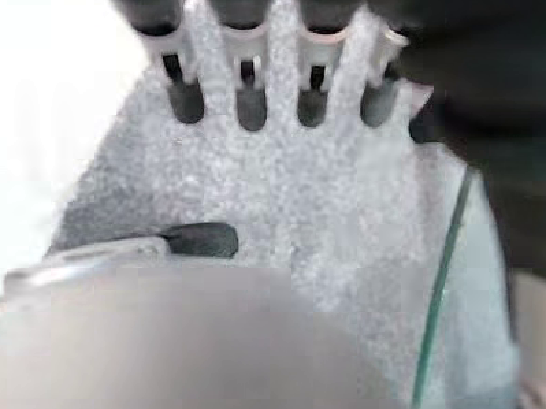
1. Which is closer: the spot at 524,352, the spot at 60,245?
The spot at 524,352
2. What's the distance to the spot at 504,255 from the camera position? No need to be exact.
103 mm
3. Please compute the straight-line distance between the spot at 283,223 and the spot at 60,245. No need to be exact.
335 mm
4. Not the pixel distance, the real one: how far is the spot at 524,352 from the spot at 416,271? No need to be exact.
603 mm
